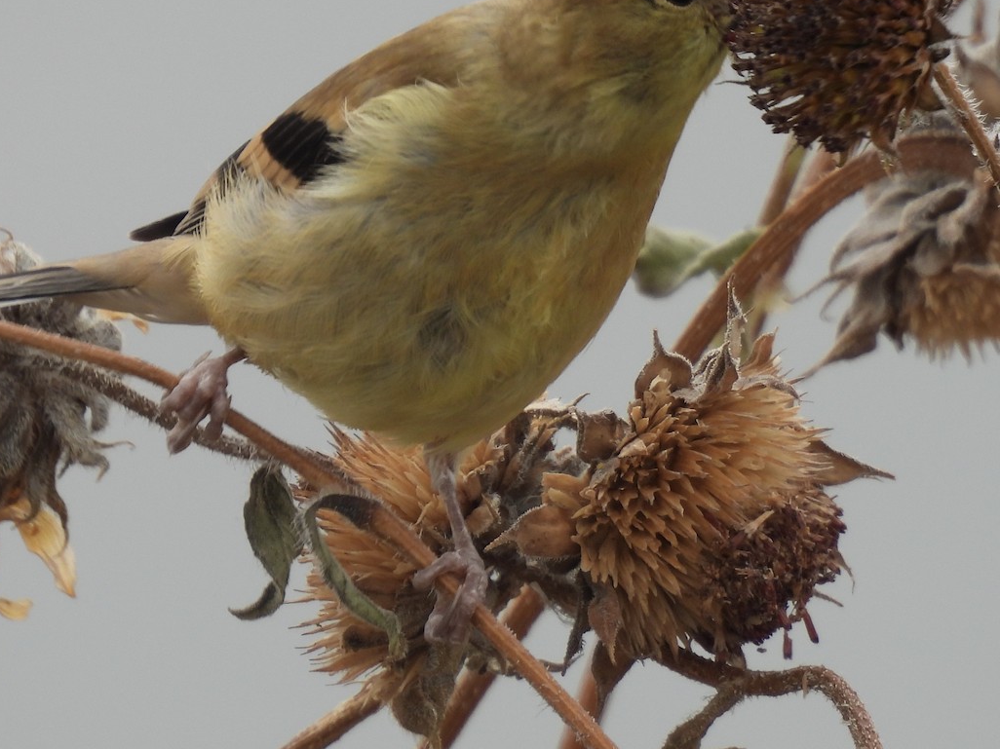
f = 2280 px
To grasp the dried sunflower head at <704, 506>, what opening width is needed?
1.6 inches.
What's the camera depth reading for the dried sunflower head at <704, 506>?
10.4 inches.
